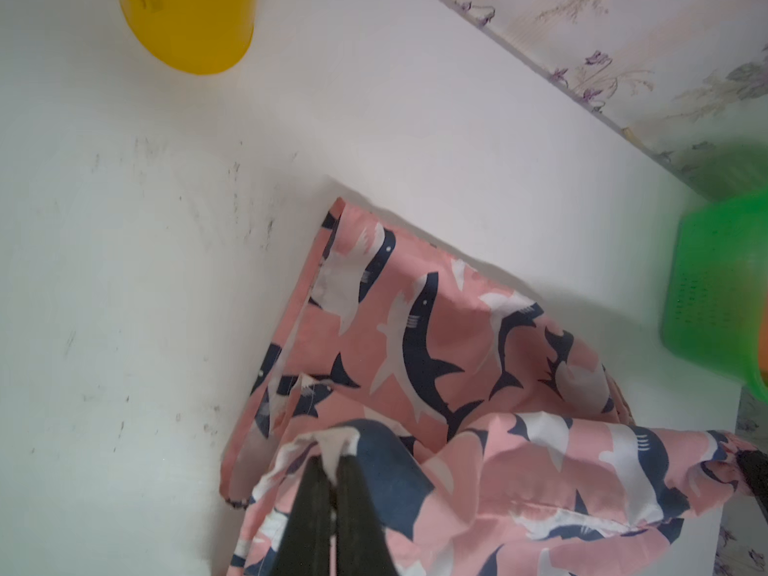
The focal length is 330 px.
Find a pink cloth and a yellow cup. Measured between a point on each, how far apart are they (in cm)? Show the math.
Pink cloth: at (423, 372), depth ≈ 31.1 cm
Yellow cup: at (194, 29), depth ≈ 21.0 cm
Gap in the image plane ≈ 28.8 cm
Depth gap = 31.1 - 21.0 = 10.1 cm
Straight-line distance = √(gap in the image plane² + depth gap²) = √(28.8² + 10.1²) = 30.5 cm
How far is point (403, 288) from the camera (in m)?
0.307
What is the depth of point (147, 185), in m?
0.241
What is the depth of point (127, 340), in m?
0.236
